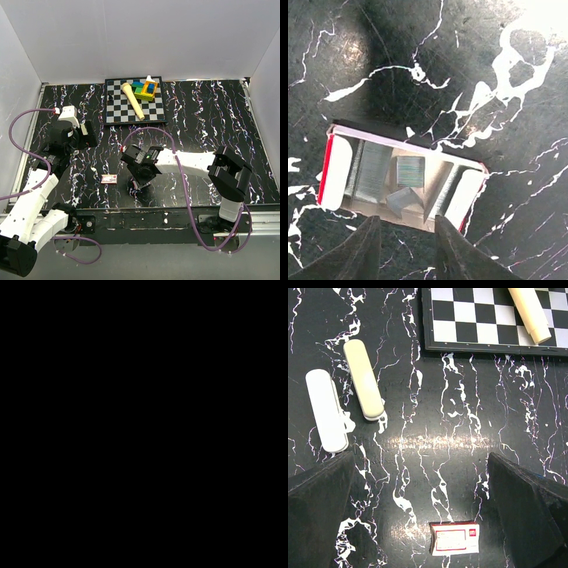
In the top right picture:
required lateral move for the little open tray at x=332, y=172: left
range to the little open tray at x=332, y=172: 14.6 cm
